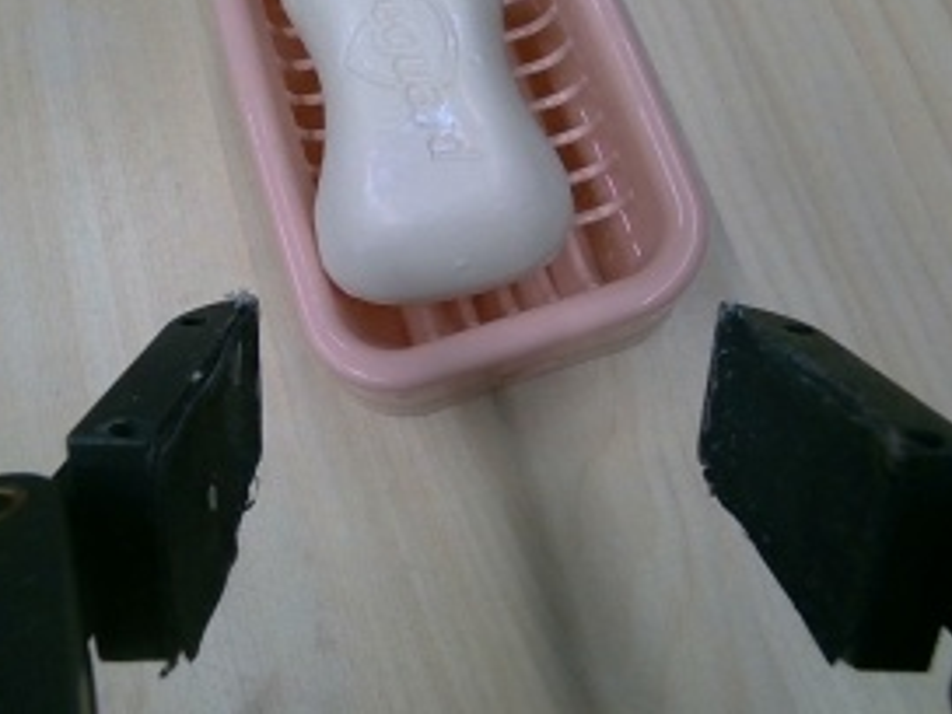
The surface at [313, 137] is 29 mm above the table.
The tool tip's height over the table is 68 mm.
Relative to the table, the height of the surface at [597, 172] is 18 mm.
